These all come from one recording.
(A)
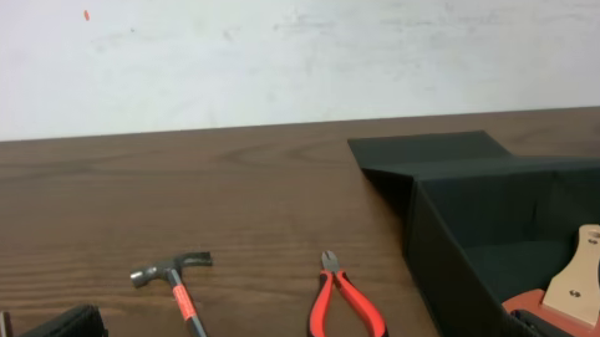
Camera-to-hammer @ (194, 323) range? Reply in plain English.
The camera sees the hammer @ (194, 323) at a depth of 288 millimetres.
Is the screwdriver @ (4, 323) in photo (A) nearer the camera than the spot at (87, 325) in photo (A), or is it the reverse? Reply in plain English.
Between the screwdriver @ (4, 323) in photo (A) and the spot at (87, 325) in photo (A), the one more in the foreground is the spot at (87, 325) in photo (A).
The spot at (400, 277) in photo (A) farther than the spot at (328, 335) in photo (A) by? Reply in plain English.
Depth-wise, the spot at (400, 277) in photo (A) exceeds the spot at (328, 335) in photo (A) by 48 millimetres.
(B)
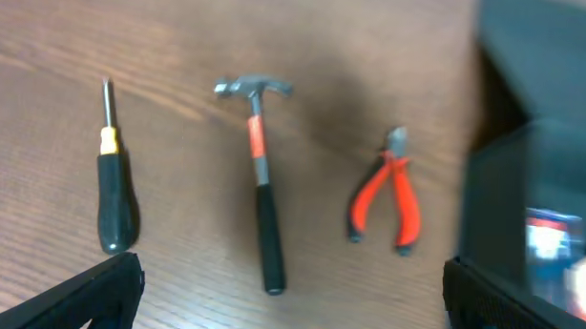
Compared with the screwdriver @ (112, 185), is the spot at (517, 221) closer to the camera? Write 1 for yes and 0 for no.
1
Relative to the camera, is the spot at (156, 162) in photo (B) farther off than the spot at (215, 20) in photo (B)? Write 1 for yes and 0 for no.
0
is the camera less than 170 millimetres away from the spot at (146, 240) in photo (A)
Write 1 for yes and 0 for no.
0
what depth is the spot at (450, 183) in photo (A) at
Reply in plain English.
The spot at (450, 183) in photo (A) has a depth from the camera of 318 millimetres.
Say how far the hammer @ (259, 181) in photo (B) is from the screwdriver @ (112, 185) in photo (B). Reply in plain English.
The hammer @ (259, 181) in photo (B) and the screwdriver @ (112, 185) in photo (B) sit about 111 millimetres from each other.
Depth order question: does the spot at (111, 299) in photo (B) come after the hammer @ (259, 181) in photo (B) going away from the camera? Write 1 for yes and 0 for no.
0
